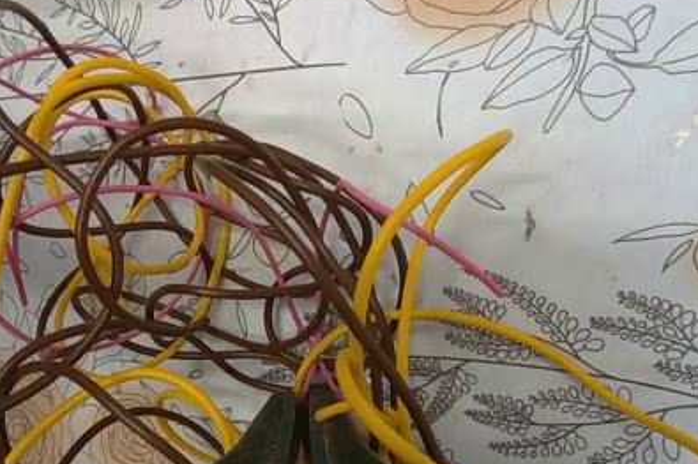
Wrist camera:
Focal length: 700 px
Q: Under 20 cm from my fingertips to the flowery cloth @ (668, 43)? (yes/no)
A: yes
